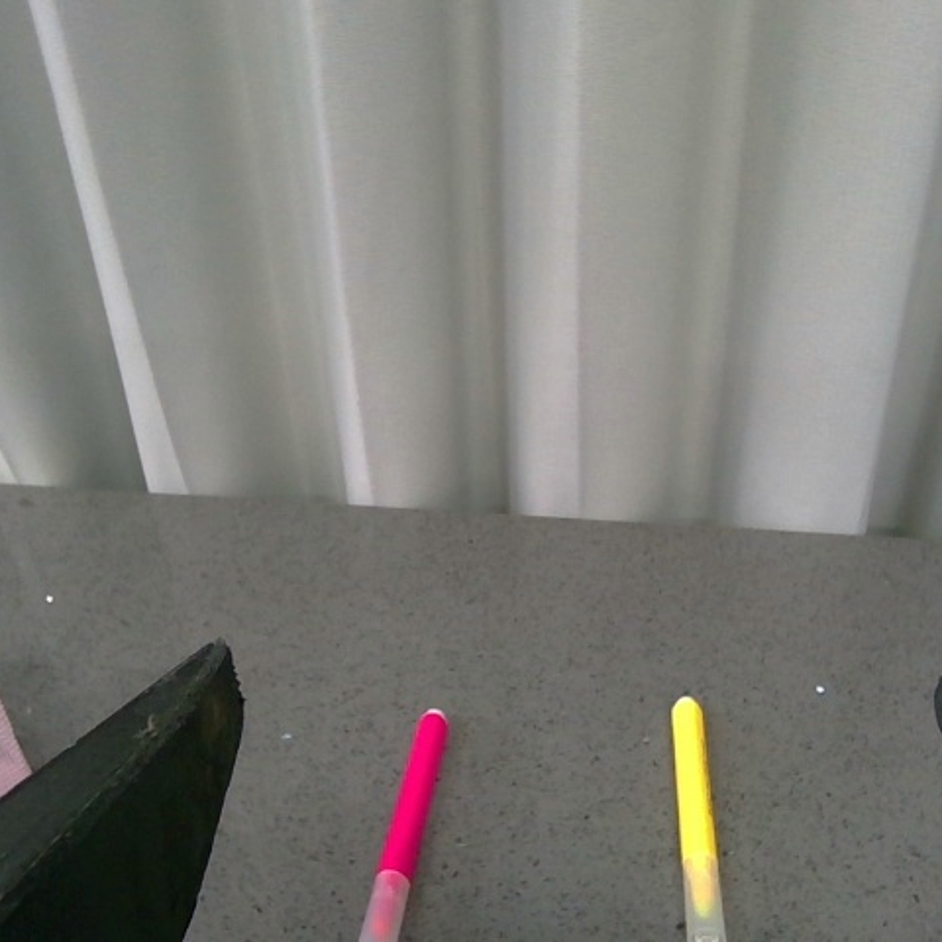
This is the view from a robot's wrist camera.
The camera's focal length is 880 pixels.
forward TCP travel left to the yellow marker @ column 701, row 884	18 cm
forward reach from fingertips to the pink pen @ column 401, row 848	20 cm
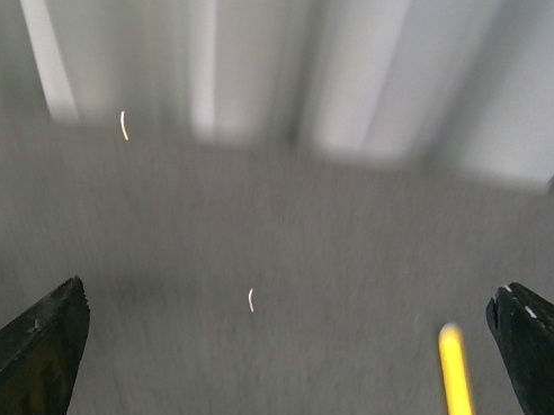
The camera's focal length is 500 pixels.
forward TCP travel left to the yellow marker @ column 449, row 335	22 cm
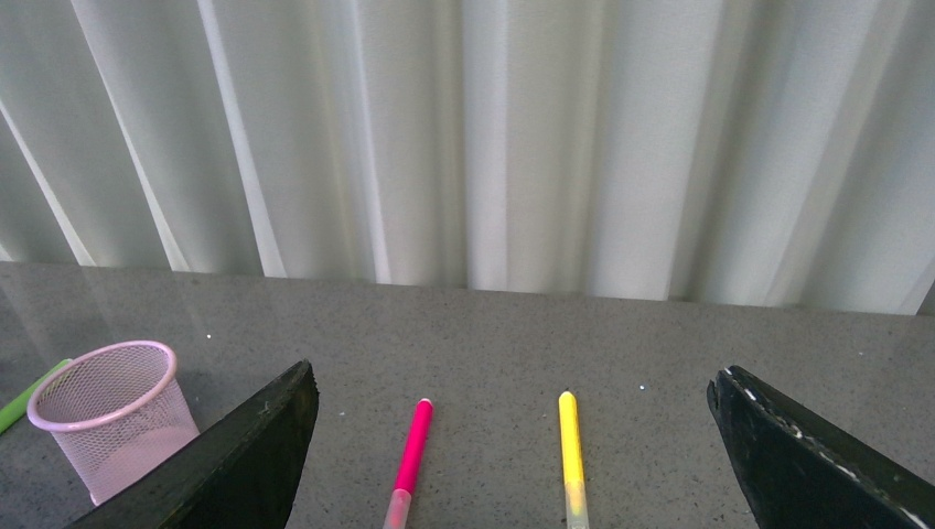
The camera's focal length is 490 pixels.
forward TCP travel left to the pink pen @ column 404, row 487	19 cm
